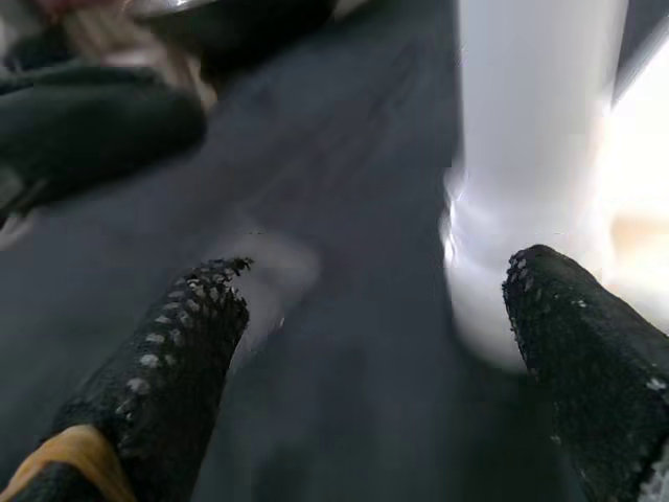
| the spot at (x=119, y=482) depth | 55 millimeters. |
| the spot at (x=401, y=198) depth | 253 millimeters. |
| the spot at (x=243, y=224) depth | 269 millimeters. |
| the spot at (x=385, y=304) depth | 195 millimeters. |
